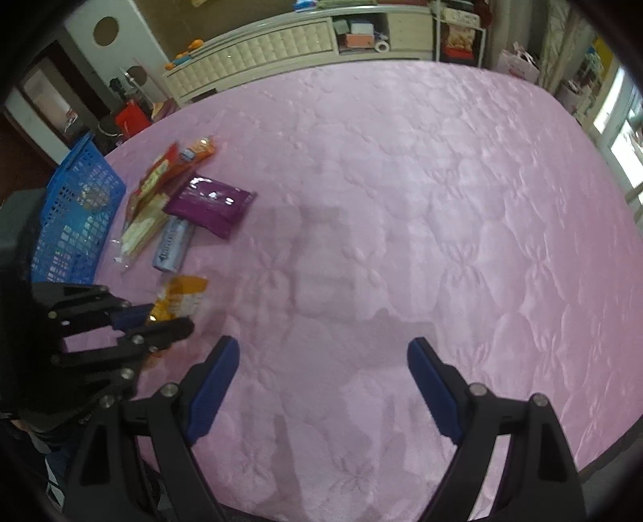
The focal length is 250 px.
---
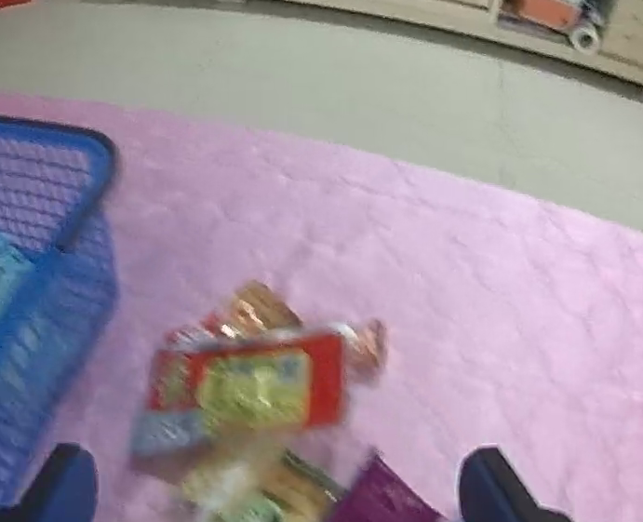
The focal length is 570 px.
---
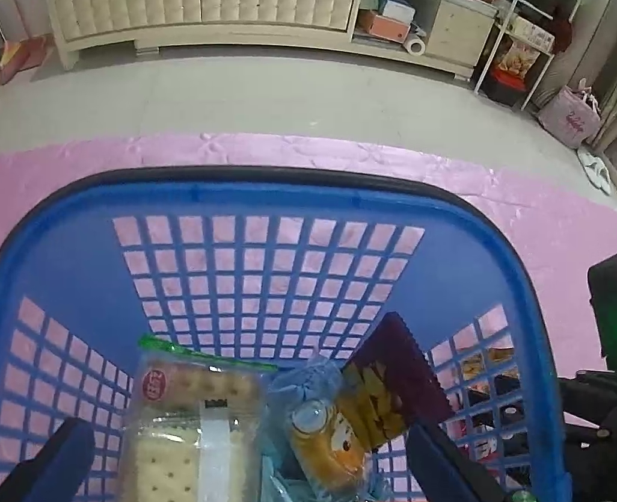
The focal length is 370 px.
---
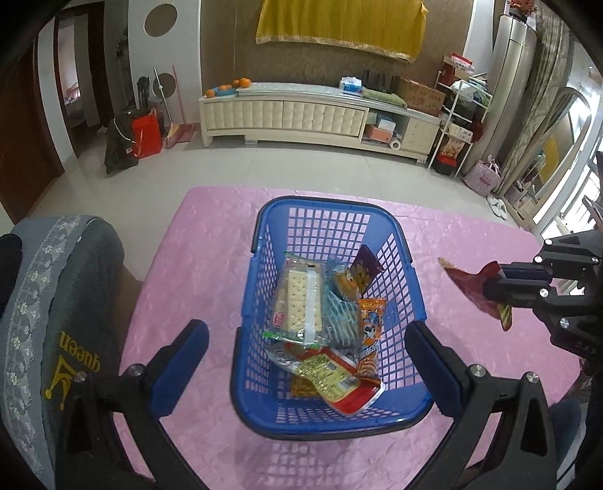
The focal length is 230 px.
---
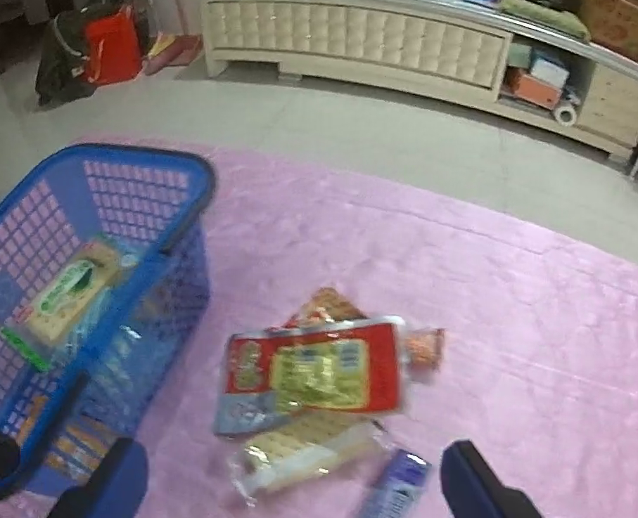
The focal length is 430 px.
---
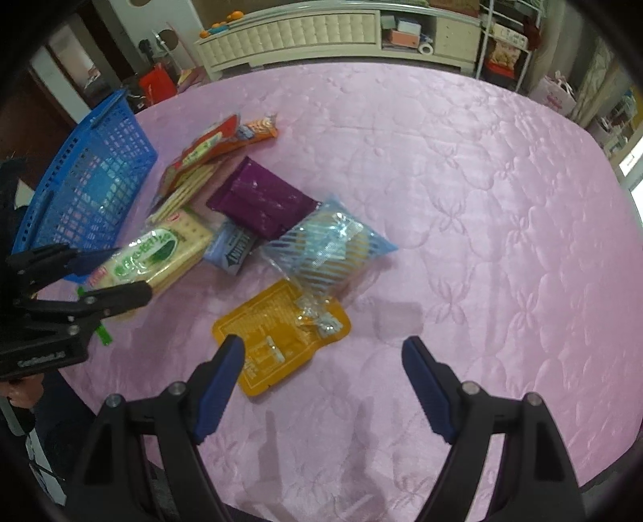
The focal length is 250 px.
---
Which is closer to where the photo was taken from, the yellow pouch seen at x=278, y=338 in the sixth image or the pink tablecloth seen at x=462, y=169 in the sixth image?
the yellow pouch
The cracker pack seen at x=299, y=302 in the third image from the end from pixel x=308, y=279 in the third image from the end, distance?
1.3 inches
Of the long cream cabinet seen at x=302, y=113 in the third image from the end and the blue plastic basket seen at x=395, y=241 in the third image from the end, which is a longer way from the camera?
the long cream cabinet
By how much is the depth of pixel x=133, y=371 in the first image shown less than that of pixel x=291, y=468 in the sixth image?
2.1 inches
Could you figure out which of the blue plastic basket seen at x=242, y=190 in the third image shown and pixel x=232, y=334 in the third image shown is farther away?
pixel x=232, y=334 in the third image shown
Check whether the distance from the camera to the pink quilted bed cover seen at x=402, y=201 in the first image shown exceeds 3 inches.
yep
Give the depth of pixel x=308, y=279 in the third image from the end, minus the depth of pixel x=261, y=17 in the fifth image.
-44.4 inches
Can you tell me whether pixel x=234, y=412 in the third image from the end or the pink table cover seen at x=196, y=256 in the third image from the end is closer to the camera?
pixel x=234, y=412 in the third image from the end
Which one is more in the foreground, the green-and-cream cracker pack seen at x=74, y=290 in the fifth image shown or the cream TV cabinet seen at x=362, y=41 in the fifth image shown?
the green-and-cream cracker pack
